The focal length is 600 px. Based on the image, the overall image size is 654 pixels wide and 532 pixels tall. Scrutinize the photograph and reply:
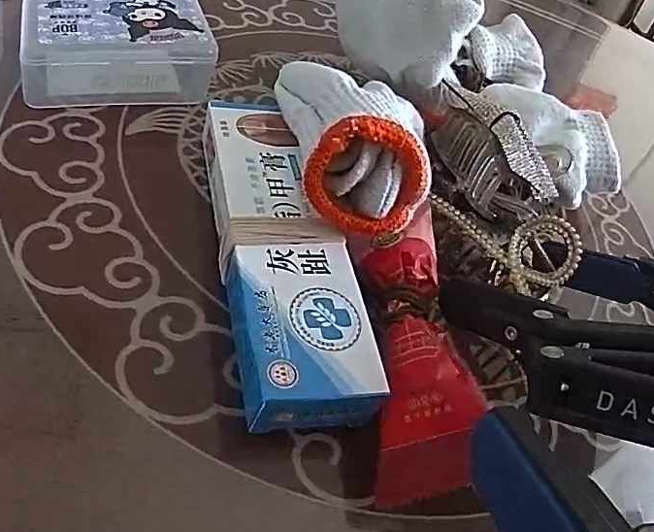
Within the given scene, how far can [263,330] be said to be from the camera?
177mm

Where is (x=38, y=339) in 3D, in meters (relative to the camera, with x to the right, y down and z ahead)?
(-0.093, 0.025, 0.178)

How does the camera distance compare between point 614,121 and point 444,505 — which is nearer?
point 444,505

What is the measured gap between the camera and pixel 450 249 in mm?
253

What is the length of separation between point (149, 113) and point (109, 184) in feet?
0.169

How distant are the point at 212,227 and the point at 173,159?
4.0 cm

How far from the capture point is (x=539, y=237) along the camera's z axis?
0.817ft

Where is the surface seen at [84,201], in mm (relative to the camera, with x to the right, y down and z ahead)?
(-93, -25, 218)

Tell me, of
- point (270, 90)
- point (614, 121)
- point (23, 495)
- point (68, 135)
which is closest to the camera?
point (23, 495)

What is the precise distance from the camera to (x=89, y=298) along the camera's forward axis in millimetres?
194

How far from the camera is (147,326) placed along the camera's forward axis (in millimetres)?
196

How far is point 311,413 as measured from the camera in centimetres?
17.5

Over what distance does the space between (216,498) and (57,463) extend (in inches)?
1.92

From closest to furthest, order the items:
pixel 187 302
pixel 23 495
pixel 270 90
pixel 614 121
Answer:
pixel 23 495, pixel 187 302, pixel 270 90, pixel 614 121

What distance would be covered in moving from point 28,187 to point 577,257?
22.8 cm

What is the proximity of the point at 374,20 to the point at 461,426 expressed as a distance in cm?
17.4

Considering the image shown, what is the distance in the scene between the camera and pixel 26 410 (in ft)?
0.534

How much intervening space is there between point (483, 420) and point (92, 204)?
171 millimetres

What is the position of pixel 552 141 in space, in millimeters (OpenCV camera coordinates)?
(119, -62, 291)

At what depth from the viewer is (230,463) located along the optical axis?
0.580 feet

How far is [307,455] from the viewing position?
0.187 m

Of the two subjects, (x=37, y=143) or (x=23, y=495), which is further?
(x=37, y=143)

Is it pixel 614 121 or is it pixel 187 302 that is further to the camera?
pixel 614 121
